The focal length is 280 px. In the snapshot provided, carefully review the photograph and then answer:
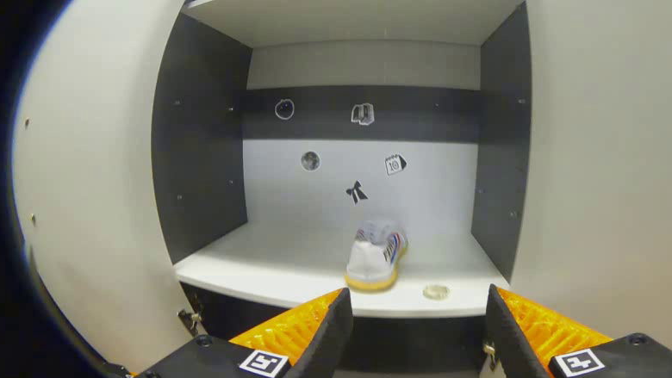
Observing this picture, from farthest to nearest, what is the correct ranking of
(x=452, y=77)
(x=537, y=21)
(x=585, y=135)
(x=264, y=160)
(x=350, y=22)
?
(x=264, y=160), (x=452, y=77), (x=350, y=22), (x=537, y=21), (x=585, y=135)

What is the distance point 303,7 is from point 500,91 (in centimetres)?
34.7

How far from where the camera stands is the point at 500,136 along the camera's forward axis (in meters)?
0.34

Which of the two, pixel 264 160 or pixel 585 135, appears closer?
pixel 585 135

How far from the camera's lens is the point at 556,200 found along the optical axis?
0.607 feet

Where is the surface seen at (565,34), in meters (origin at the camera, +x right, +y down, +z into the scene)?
(0.184, -0.156, 0.139)

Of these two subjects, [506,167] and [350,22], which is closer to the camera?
[506,167]

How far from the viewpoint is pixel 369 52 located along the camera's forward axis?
50.1 centimetres

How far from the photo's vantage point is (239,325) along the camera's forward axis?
0.46 meters

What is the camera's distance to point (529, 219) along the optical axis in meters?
0.24

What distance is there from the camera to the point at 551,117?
0.19 m

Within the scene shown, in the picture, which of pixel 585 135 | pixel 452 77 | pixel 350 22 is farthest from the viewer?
pixel 452 77

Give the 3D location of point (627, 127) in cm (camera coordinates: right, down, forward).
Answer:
(17.0, -4.3, 9.0)

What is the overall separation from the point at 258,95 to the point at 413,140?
0.36 metres

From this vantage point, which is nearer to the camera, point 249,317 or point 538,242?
point 538,242

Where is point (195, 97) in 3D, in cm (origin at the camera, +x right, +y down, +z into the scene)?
(-24.9, -16.1, 39.7)

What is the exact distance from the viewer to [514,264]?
0.27 metres

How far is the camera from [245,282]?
0.34m

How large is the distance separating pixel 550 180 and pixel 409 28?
390 millimetres

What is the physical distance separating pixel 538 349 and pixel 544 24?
30.9 centimetres

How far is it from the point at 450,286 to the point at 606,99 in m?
0.30

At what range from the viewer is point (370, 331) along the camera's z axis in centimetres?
46.4

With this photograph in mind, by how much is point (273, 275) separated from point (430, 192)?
350 mm
